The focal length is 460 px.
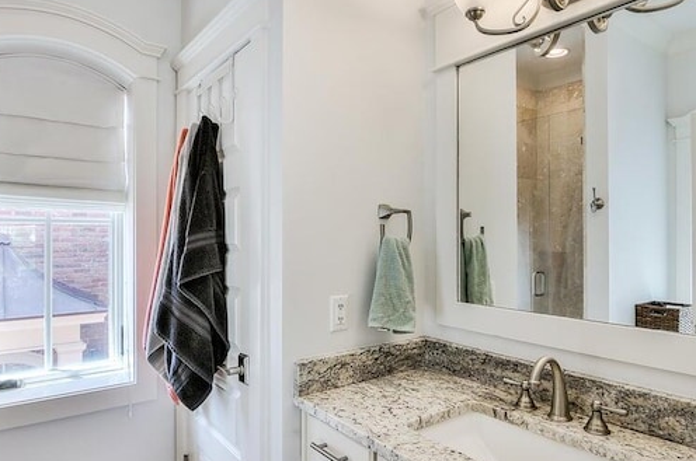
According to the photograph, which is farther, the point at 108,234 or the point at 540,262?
the point at 108,234

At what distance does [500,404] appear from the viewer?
142 cm

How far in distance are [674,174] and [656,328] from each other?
404 millimetres

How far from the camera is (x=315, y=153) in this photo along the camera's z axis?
155 cm

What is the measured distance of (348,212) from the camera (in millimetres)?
1632

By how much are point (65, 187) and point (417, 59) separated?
1.66 metres

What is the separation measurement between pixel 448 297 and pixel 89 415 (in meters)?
1.70

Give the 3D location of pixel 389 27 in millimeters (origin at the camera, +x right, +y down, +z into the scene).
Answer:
(159, -779, 1727)

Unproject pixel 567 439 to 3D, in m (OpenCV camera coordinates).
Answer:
(0.57, 0.54, 1.20)

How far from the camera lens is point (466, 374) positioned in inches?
65.6

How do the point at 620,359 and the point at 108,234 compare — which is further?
the point at 108,234

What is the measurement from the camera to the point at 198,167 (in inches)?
73.2

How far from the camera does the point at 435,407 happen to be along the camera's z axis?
139 cm

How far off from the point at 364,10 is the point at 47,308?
1891 mm

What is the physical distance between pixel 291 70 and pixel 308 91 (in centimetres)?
9

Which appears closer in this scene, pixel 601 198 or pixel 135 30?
pixel 601 198

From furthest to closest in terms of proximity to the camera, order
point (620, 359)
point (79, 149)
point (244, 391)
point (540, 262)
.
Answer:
1. point (79, 149)
2. point (244, 391)
3. point (540, 262)
4. point (620, 359)

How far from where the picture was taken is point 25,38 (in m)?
1.96

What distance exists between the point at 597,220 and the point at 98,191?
2091 mm

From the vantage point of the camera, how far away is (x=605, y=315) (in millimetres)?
1298

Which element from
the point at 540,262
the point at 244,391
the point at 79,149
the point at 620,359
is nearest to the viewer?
the point at 620,359

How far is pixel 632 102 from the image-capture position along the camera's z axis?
1.25 meters

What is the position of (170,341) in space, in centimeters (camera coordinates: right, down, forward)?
(-66, 41, 176)
